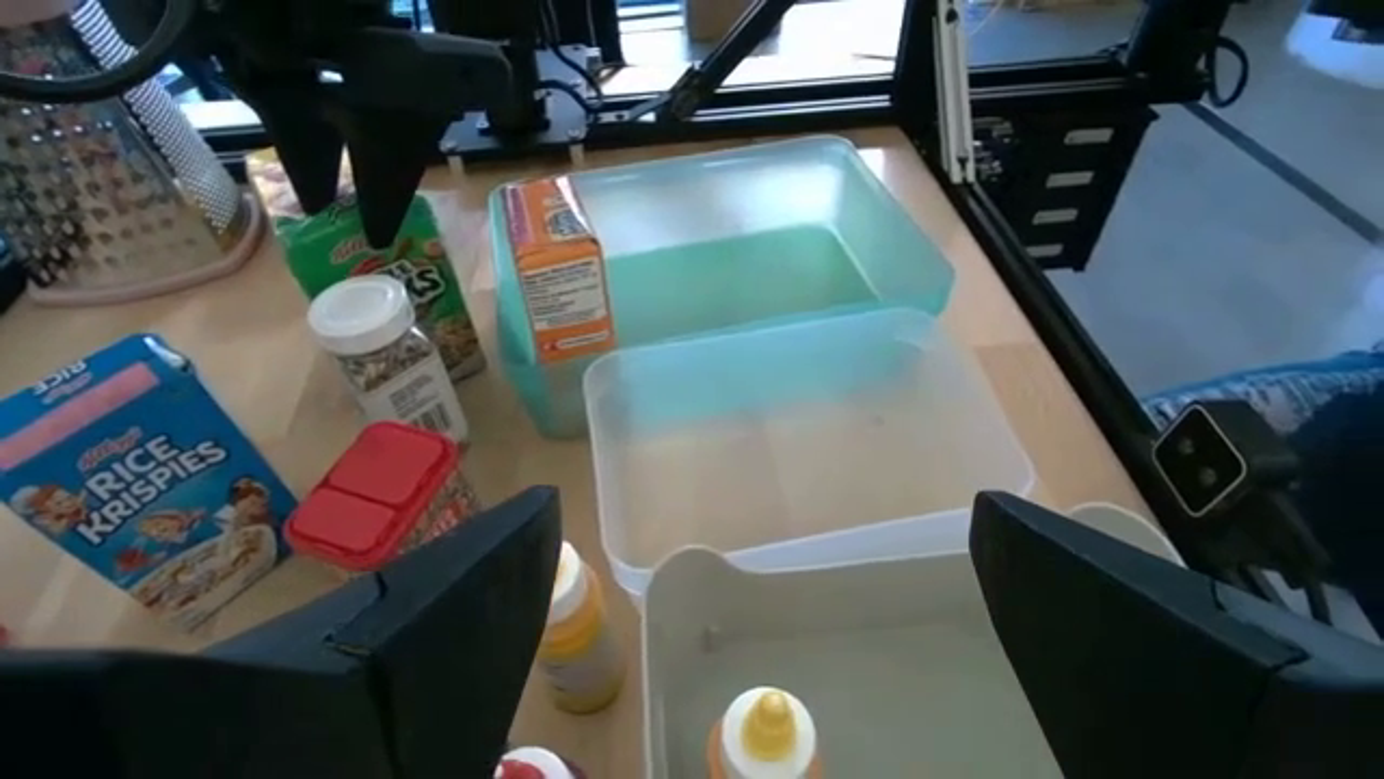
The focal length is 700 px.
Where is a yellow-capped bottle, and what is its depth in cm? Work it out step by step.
Pixel: (762, 745)
Opposite edges: (712, 732), (816, 732)
Size in pixels = 816 - 712 = 104 px
Physical size ~ 3.1 cm
Depth = focal length * physical size / size in pixels = 700 * 3.1 / 104 = 20.9 cm
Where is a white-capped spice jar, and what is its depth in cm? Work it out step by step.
Pixel: (362, 323)
Opposite edges: (353, 386), (433, 344)
Size in pixels = sqrt((433 - 353)**2 + (386 - 344)**2) = 90 px
Physical size ~ 4.2 cm
Depth = focal length * physical size / size in pixels = 700 * 4.2 / 90 = 32.7 cm
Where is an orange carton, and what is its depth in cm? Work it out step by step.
Pixel: (559, 260)
Opposite edges: (540, 179), (581, 354)
Size in pixels = sqrt((581 - 540)**2 + (354 - 179)**2) = 180 px
Physical size ~ 9.2 cm
Depth = focal length * physical size / size in pixels = 700 * 9.2 / 180 = 35.8 cm
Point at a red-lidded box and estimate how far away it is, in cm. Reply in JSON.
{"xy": [392, 496], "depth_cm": 28.4}
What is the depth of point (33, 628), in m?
0.337
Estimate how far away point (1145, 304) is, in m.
1.844
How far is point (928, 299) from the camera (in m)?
0.393
